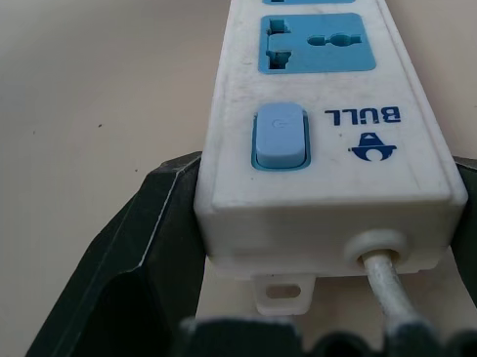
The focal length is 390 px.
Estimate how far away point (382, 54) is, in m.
0.112
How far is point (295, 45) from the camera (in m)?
0.116
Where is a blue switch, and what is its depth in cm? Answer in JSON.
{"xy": [281, 141], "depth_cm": 8.2}
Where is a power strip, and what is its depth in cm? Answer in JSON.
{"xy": [328, 169], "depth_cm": 8.0}
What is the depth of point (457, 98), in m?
0.155
